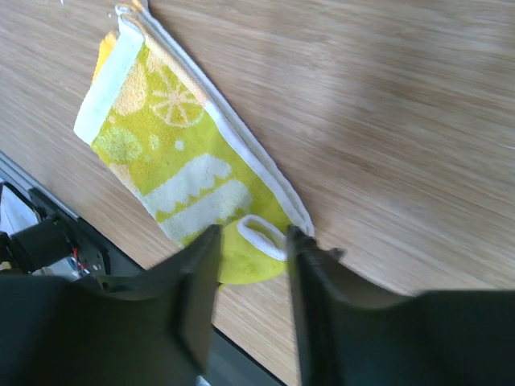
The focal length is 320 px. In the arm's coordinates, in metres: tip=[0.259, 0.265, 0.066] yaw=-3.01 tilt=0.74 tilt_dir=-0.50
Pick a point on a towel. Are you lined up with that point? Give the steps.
Towel: pixel (154, 118)
Spot straight below the gripper: (307, 191)
Error right in the picture ~ -0.114 m
Error up in the picture ~ 0.030 m
Picture right, in the arm's axes = (cos(yaw), sin(yaw)) = (cos(-3.01), sin(-3.01)) = (-0.991, -0.131)
Picture up, in the arm's axes = (-sin(yaw), cos(yaw)) = (0.131, -0.991)
Move = error right * picture right + error up * picture up = -0.114 * (-0.991, -0.131) + 0.030 * (0.131, -0.991) = (0.117, -0.015) m
Goal = tip + move = (0.259, 0.265) + (0.117, -0.015) = (0.376, 0.250) m
Length of the move = sqrt(0.117**2 + (-0.015)**2) = 0.118 m
Lined up (within 0.02 m)? 0.118 >= 0.02, so no
